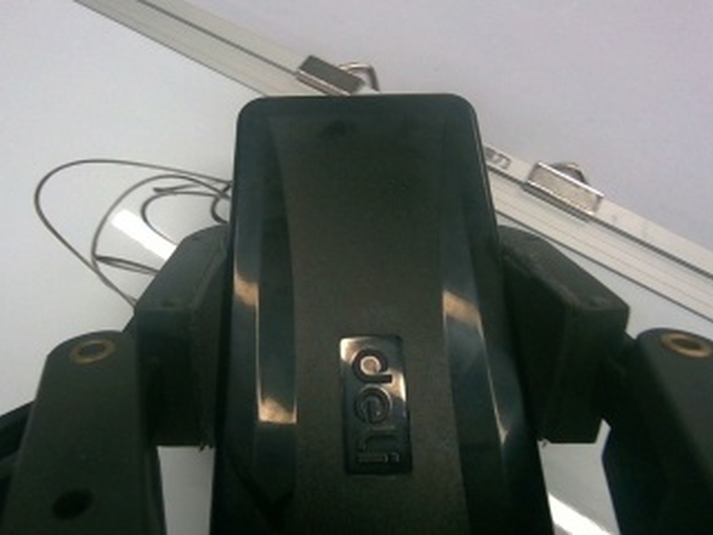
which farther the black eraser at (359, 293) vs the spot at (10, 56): the spot at (10, 56)
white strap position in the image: not found
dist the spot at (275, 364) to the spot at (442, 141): 2.1 inches
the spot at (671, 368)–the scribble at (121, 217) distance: 4.6 inches
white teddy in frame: false
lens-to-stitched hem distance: can't see any stitched hem
